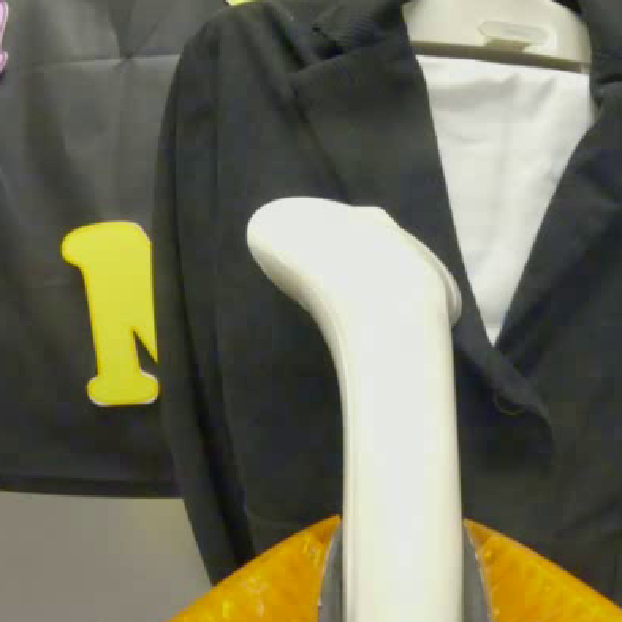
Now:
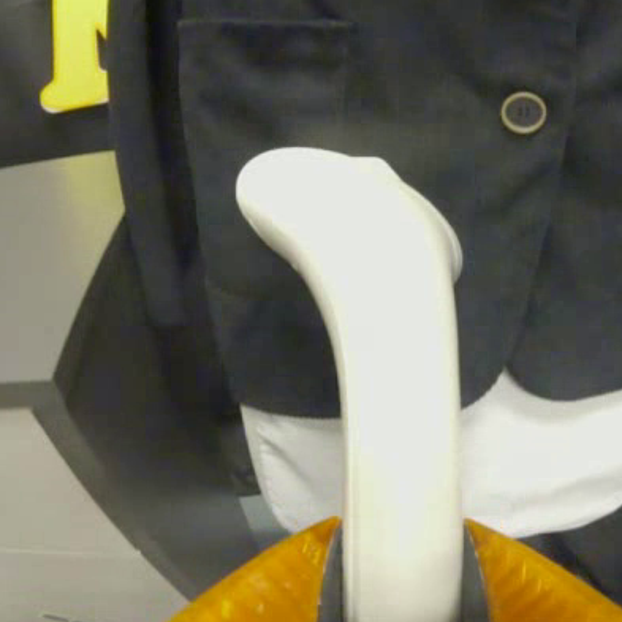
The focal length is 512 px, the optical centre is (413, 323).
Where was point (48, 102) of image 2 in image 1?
[95, 394]
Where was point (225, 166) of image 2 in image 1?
hidden
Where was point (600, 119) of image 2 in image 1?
[578, 537]
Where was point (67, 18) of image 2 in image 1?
[103, 310]
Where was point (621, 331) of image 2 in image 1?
out of view
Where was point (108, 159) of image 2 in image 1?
[179, 516]
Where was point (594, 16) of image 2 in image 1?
[574, 461]
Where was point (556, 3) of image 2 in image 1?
[542, 465]
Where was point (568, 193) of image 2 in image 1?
hidden
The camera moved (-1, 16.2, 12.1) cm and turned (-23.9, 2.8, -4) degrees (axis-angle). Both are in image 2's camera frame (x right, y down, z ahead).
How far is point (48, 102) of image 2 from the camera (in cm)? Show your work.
Same point in image 1: (95, 394)
Lens distortion: too large to triangulate
Depth by eye ≈ 49.1 cm
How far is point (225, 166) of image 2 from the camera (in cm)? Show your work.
Same point in image 1: hidden, so can't triangulate
Depth by eye ≈ 21.7 cm
